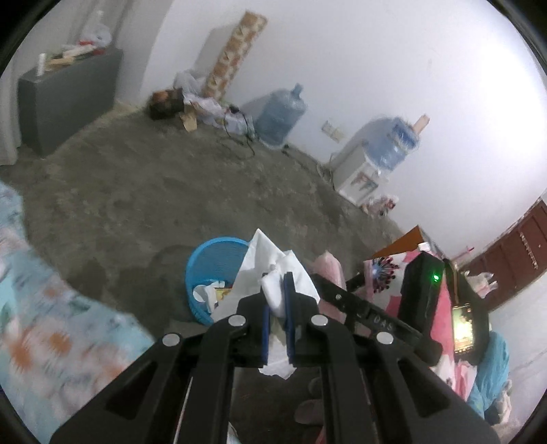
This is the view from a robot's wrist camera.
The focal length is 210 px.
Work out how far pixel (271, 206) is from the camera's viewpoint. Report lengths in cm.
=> 106.9cm
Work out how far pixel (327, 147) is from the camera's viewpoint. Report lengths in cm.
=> 155.5cm
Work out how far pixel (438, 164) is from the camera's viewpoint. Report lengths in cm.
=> 133.0cm
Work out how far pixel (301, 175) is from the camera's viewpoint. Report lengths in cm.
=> 140.4cm
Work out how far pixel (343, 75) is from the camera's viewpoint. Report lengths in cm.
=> 109.9cm
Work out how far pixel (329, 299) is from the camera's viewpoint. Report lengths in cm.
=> 20.8cm
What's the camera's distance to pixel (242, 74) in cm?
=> 119.1cm
